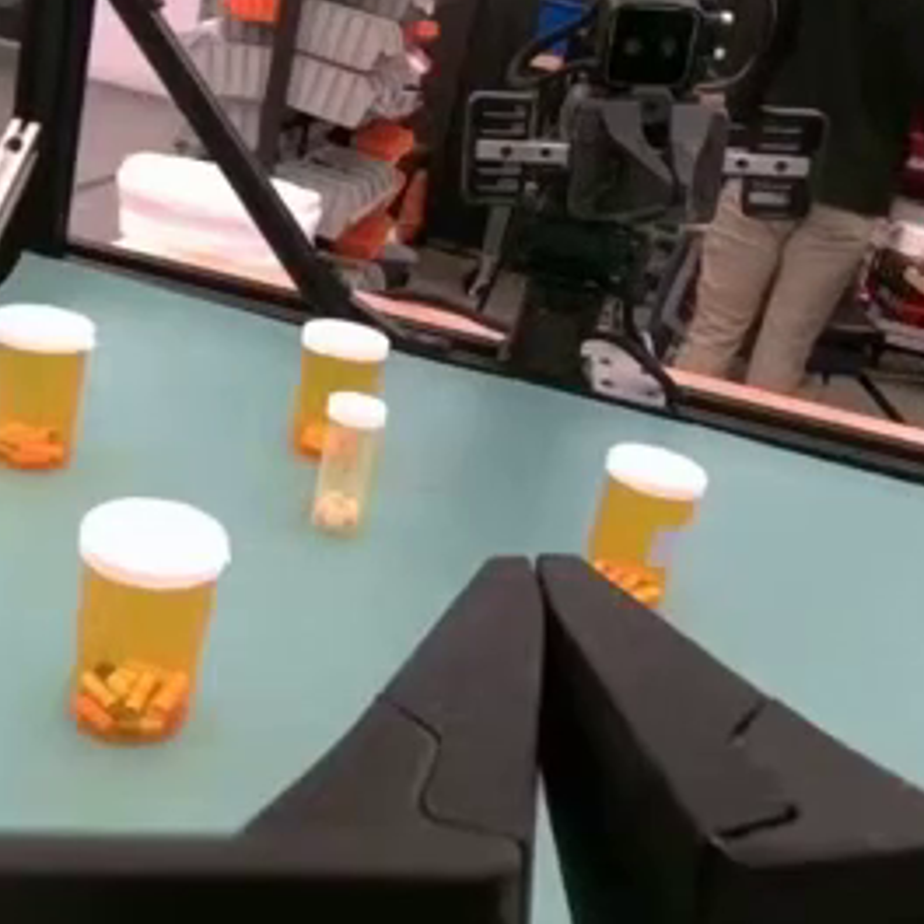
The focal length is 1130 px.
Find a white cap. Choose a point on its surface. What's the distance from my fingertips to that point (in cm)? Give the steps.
Where the fingertips would meet: at (528, 597), depth ≈ 10.9 cm
White cap: at (152, 540), depth ≈ 34.6 cm
Forward = object depth − fingertip depth = 34.6 − 10.9 = 23.7 cm
Right of the fingertips ≈ -9.2 cm
Down from the fingertips ≈ 2.3 cm
Straight-line distance = √(forward² + right² + down²) = √(23.7² + (-9.2)² + 2.3²) = 25.5 cm
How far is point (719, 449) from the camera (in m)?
0.723
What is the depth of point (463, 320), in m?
0.856
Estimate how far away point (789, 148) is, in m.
0.588
